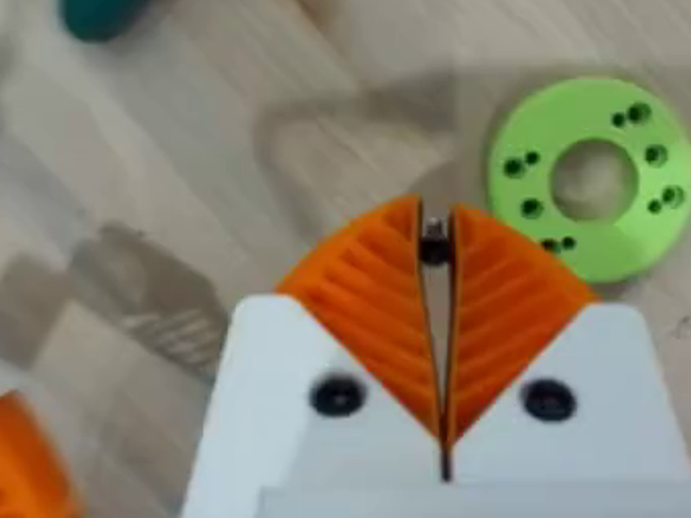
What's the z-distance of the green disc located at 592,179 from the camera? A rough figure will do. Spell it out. thirty-three centimetres
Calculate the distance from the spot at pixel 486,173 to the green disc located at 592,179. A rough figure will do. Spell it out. five centimetres
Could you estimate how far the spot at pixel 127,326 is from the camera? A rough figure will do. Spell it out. thirty-seven centimetres
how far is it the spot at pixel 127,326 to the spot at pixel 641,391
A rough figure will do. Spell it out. twenty-nine centimetres
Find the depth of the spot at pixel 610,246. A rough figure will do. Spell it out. thirty-two centimetres
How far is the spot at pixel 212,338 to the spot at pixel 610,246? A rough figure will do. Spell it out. nineteen centimetres
